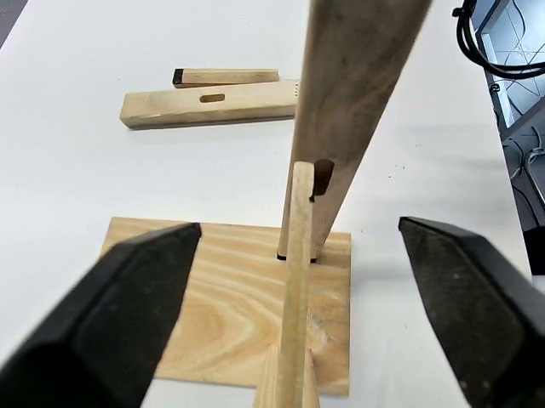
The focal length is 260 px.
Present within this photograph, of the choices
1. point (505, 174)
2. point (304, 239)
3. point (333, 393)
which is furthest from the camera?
point (505, 174)

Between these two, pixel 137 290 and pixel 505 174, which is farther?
pixel 505 174

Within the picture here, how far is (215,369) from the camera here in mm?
207

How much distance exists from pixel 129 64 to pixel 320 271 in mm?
370

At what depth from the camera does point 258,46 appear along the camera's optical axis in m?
0.349

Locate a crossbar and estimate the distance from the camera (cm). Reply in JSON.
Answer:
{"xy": [294, 339], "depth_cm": 8.0}

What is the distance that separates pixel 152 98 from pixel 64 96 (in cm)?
13.6

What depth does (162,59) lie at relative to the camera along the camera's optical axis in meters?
0.346

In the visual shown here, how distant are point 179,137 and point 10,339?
0.264 m

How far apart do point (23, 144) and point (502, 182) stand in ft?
1.825

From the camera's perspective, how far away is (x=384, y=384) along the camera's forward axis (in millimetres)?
206

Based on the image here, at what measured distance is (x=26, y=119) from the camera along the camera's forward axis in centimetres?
32.4

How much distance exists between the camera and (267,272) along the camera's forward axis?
234 mm

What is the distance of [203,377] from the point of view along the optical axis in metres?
0.206

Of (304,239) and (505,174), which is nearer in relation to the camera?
(304,239)

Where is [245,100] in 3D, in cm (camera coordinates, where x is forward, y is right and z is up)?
(29.2, -4.2, 13.3)

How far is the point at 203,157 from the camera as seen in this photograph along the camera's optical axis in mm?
298

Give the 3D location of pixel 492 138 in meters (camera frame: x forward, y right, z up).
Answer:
(0.292, 0.238, 0.089)
